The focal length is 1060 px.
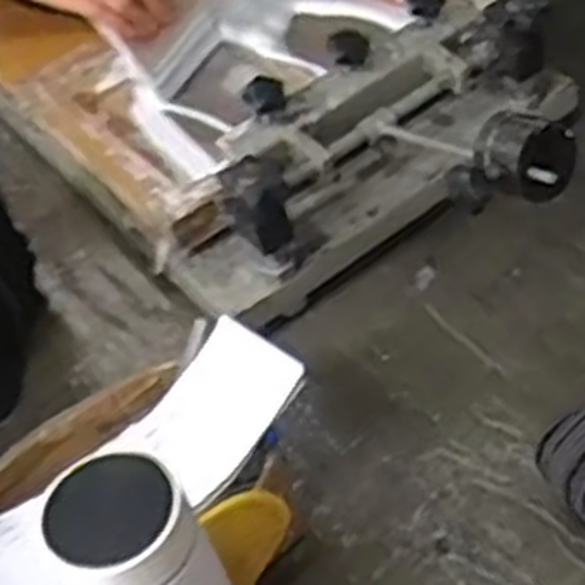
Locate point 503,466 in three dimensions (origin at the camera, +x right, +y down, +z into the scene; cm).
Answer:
(14.4, 11.9, 70.9)

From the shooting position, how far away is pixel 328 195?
0.865 metres

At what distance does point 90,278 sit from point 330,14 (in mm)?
321

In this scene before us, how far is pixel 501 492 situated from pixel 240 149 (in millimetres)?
312

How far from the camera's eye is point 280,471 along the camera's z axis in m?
0.654

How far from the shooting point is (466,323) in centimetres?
79.9

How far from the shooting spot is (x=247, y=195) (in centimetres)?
72.3

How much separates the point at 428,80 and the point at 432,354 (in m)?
0.223

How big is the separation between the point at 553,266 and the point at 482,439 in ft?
0.539

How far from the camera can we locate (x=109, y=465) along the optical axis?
1.595 feet

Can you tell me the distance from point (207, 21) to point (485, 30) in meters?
0.265

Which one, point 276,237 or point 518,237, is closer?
point 276,237

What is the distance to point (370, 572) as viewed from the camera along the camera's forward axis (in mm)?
680

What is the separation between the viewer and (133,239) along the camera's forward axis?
2.861 ft

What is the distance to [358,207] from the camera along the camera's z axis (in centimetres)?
85.4

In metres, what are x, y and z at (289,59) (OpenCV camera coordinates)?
(-0.001, -0.203, 0.945)

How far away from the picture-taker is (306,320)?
826mm

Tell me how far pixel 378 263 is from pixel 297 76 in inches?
7.79

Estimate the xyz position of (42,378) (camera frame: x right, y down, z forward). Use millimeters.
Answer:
(-186, 66, 835)
